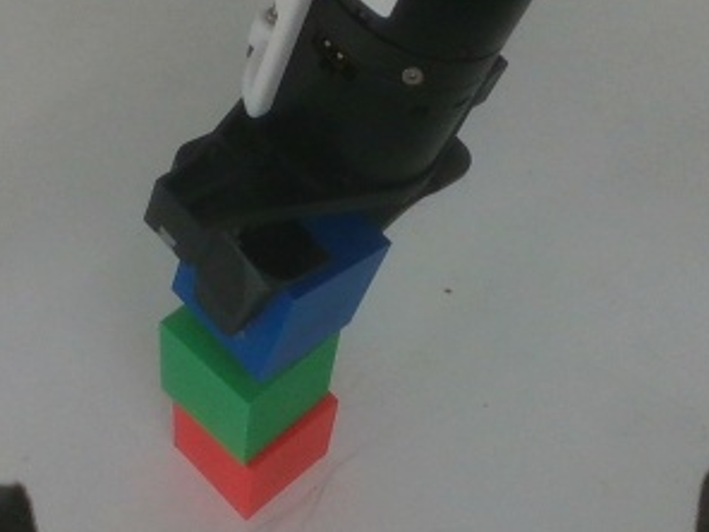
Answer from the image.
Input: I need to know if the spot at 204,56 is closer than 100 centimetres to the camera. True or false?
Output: true
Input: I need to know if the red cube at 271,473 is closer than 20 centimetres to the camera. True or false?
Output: false
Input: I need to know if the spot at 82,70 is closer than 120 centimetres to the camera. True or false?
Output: true
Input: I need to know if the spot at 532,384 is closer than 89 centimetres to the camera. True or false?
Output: true
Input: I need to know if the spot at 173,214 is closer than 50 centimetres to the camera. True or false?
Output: true
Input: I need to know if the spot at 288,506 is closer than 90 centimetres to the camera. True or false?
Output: true
